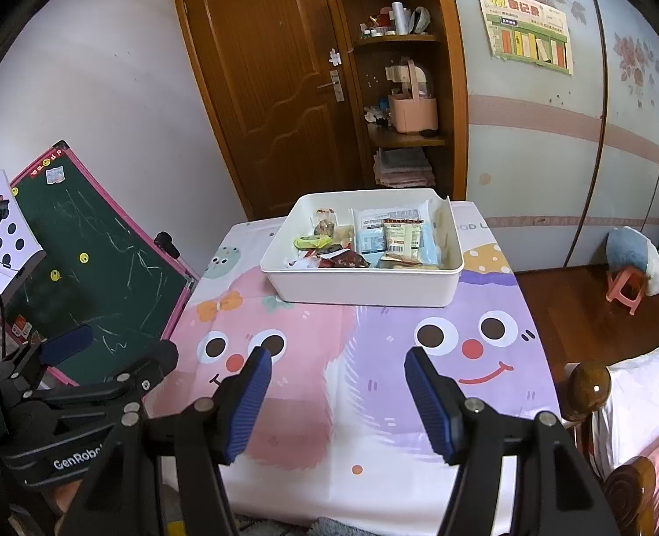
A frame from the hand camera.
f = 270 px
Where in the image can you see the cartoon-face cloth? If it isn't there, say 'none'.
(381, 418)
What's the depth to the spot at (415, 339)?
0.365 meters.
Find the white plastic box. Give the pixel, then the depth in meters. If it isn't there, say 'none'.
(364, 286), 0.392 meters
